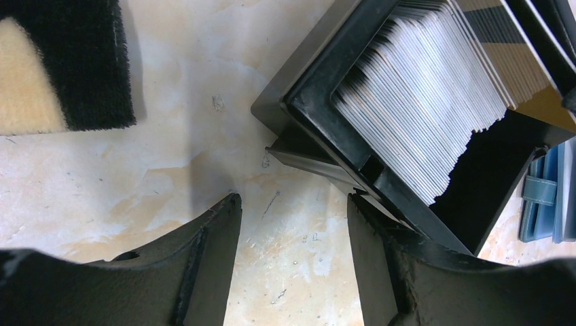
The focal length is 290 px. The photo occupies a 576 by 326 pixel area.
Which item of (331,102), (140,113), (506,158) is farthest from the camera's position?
(506,158)

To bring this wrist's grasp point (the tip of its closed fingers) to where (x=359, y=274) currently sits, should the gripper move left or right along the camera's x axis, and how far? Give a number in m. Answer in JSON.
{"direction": "right", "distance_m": 0.027}

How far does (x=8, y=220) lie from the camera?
0.379 ft

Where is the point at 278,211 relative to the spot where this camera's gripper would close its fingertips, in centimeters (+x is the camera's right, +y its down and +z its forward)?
(-0.8, 0.8, 1.6)

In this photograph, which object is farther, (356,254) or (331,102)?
(356,254)

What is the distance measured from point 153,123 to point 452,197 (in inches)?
7.58

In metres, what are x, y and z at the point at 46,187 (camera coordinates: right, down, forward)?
(-0.101, 0.010, 0.119)

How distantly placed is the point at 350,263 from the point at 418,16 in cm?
14.9

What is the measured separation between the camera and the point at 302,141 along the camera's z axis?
0.389 ft

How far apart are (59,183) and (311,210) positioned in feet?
0.40

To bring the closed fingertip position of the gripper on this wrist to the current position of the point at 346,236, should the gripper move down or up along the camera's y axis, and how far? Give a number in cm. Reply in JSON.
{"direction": "down", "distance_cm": 2.7}

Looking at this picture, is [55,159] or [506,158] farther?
[506,158]

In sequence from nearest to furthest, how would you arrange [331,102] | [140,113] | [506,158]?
[331,102] → [140,113] → [506,158]

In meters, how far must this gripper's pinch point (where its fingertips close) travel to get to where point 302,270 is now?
0.05

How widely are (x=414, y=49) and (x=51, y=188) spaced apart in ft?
0.49

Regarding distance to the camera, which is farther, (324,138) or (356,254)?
(356,254)

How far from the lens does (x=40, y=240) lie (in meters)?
0.12

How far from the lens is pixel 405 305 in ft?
0.23

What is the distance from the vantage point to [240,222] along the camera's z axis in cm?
14.4

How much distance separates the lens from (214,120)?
14.5 cm

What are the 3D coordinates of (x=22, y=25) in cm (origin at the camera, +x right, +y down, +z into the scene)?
(-9.5, -4.8, 10.2)

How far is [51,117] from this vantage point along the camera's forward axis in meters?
0.11

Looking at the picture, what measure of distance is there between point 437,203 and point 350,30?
0.17 metres

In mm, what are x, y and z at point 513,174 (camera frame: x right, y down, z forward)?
(140, 7, 185)

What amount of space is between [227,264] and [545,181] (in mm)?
281

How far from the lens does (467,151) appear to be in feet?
0.72

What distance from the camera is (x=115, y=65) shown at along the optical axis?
11.6 cm
